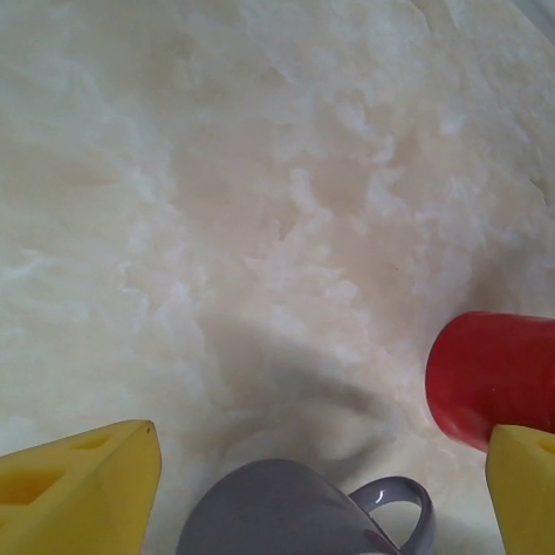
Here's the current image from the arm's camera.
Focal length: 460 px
Query: Which direction should a lid resting on the purple mug at (271, 513) be shifted in the image to cover the red mug at (504, 377) instead, left or right?
Result: Right.
Query: In standard image pixel coordinates, would the check x(the red mug at (504, 377)) > x(the purple mug at (271, 513)) pass?
Result: Yes.
